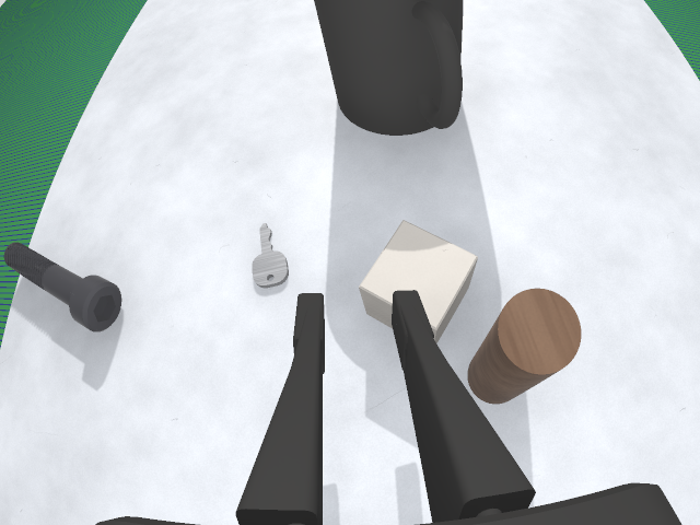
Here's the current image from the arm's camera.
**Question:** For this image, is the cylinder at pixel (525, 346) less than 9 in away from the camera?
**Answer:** yes

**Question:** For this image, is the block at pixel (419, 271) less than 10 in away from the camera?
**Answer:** yes

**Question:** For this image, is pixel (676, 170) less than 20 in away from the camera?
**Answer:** yes

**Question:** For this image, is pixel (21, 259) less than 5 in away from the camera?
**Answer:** no

